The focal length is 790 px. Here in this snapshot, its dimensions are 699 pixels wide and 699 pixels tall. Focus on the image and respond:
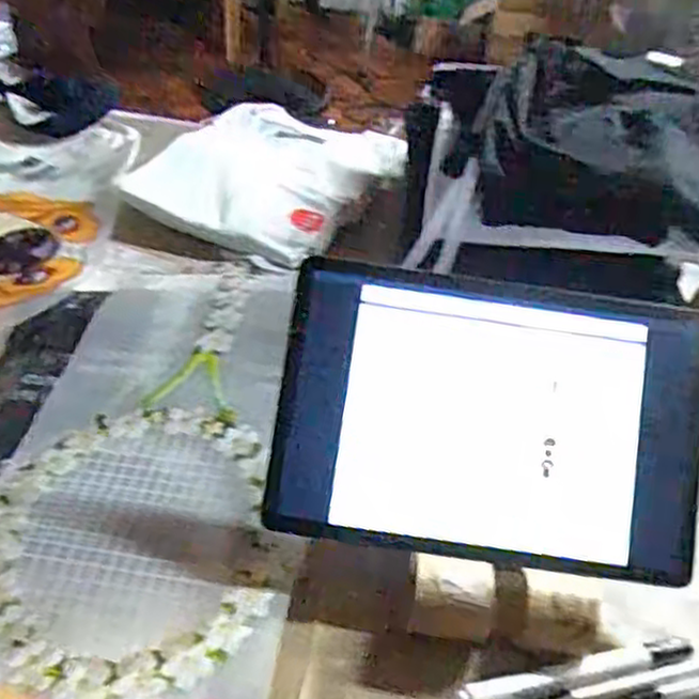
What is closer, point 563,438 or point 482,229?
point 563,438

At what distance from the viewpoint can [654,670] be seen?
0.45 meters

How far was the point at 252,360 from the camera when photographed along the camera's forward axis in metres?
0.59

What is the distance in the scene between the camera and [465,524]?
1.516 feet

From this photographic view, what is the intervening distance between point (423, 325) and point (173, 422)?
0.19 m

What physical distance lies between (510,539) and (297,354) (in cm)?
16.4

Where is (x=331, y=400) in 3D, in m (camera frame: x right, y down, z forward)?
(-0.010, 0.030, 0.468)

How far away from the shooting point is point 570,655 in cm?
43.1

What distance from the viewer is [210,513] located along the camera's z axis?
1.593 feet

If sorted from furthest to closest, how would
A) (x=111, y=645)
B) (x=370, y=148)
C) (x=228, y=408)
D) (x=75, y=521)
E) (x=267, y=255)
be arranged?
(x=370, y=148) → (x=267, y=255) → (x=228, y=408) → (x=75, y=521) → (x=111, y=645)

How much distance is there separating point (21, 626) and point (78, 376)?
0.643 ft

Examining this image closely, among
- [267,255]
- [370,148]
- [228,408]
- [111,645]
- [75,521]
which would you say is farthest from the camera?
[370,148]

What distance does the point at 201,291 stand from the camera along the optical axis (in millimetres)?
653

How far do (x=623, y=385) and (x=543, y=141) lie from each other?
0.692 ft

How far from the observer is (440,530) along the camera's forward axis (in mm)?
462

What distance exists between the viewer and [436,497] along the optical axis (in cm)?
46.5

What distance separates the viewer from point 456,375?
0.48 meters

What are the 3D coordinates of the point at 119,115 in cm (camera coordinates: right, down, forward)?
(-26.3, -26.7, 91.4)

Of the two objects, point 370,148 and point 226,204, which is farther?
point 370,148

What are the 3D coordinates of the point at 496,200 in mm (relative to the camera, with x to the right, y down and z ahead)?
(110, -112, 594)

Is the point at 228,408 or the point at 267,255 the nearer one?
the point at 228,408

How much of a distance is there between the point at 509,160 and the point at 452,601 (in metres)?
0.33

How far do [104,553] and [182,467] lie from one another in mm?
74
